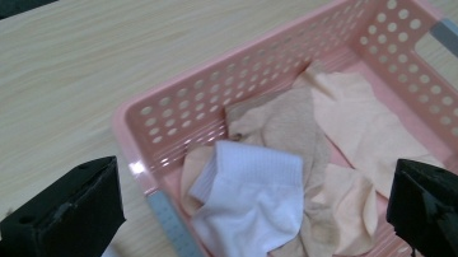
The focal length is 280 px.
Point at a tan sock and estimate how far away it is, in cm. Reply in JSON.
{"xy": [290, 136], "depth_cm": 25.2}
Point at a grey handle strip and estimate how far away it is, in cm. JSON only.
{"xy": [182, 244], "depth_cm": 15.8}
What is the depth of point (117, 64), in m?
0.299
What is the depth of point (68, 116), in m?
0.271
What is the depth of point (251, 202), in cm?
21.4
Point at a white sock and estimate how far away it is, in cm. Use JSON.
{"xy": [248, 210], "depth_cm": 21.3}
